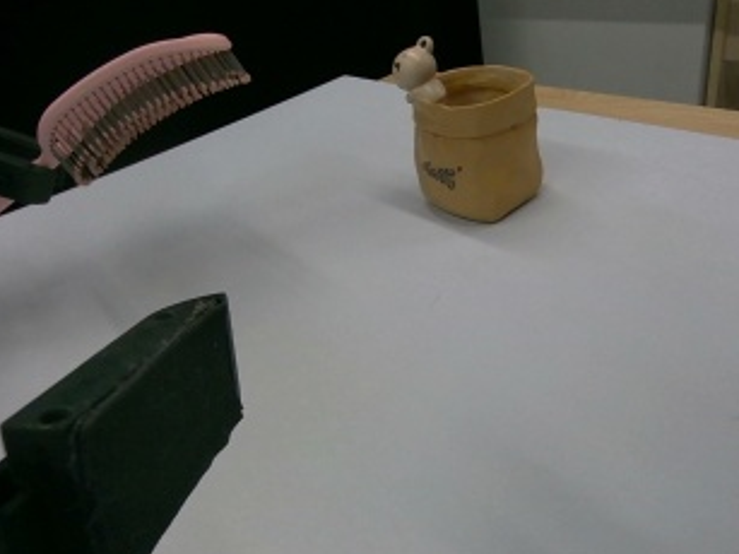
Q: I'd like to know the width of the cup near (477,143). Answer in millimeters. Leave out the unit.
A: 75
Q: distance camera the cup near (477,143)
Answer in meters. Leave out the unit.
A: 0.299
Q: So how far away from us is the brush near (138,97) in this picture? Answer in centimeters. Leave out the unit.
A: 28.0
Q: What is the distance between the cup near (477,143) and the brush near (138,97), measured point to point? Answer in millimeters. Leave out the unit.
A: 186
